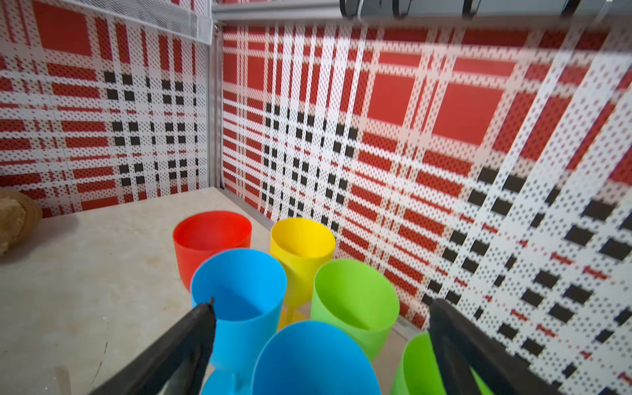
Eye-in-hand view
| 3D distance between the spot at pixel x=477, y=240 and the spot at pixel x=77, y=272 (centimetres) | 64.7 |
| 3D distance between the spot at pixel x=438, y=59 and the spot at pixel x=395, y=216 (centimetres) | 24.3 |
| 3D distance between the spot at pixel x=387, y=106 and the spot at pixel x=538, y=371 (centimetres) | 43.9 |
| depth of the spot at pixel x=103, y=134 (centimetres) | 52.1 |
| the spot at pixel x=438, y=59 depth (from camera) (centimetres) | 31.8 |
